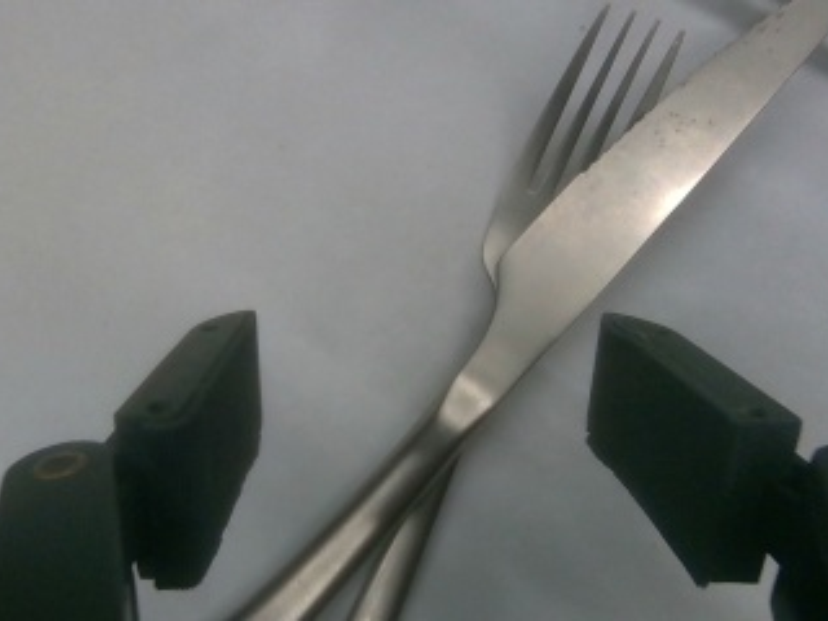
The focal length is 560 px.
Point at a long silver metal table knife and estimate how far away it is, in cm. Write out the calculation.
Pixel: (599, 223)
Opposite edges: (500, 271), (564, 327)
Apparent span = sqrt((564 - 500)^2 + (327 - 271)^2) = 85 px
True span: about 1.8 cm
Depth = focal length * true span / apparent span = 560 * 1.8 / 85 = 11.9 cm
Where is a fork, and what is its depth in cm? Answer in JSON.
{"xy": [534, 185], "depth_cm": 13.7}
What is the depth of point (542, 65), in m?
0.140
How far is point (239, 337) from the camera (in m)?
0.089
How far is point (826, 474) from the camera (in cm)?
6.3
